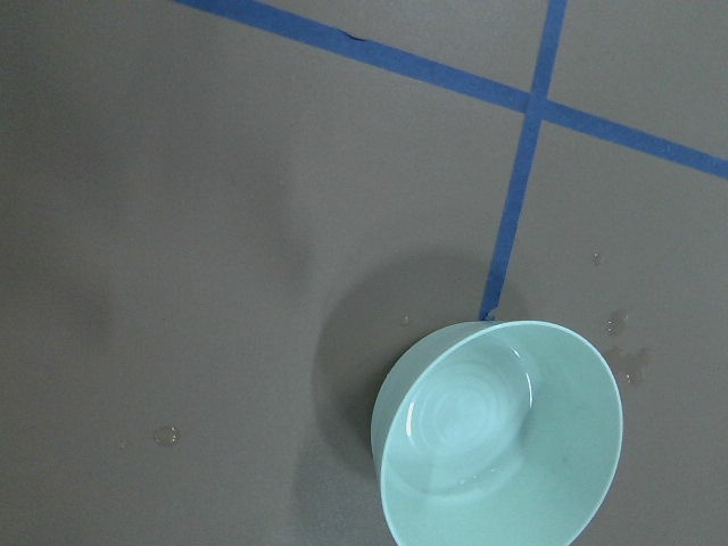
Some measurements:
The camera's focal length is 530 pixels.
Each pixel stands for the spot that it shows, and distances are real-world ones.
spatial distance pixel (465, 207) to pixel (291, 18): 4.4 in
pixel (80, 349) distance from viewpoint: 8.1 in
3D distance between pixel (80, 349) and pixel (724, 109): 13.4 in
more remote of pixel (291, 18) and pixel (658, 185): Pixel (658, 185)
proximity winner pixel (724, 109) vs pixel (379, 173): Pixel (379, 173)
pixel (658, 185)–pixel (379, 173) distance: 6.2 in
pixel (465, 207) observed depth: 9.8 in
